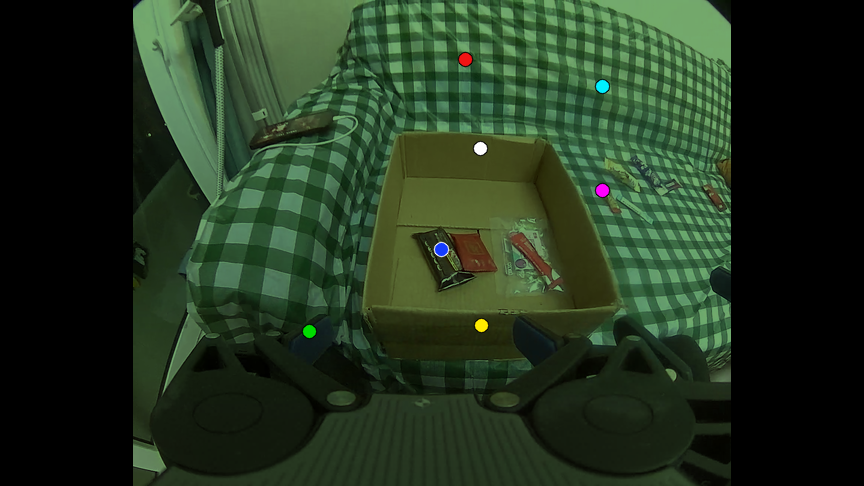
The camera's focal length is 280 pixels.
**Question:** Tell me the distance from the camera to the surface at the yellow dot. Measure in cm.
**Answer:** 27.3 cm

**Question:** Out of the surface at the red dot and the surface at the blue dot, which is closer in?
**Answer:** the surface at the blue dot

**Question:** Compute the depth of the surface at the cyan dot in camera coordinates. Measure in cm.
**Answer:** 57.6 cm

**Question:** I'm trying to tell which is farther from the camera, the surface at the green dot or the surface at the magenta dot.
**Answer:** the surface at the magenta dot

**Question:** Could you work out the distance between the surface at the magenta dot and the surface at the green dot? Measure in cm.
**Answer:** 66.9 cm

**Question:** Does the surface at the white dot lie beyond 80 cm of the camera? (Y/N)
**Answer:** N

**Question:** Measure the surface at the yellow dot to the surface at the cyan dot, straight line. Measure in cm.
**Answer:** 77.5 cm

